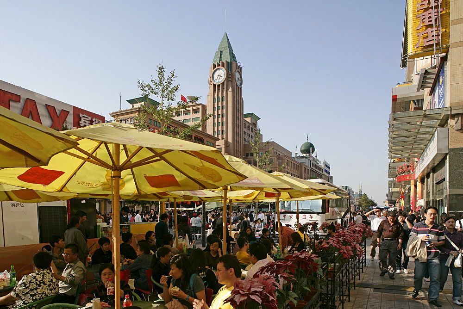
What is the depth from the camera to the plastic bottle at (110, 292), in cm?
394.7
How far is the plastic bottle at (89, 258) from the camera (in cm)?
805.9
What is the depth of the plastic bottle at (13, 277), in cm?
580.5
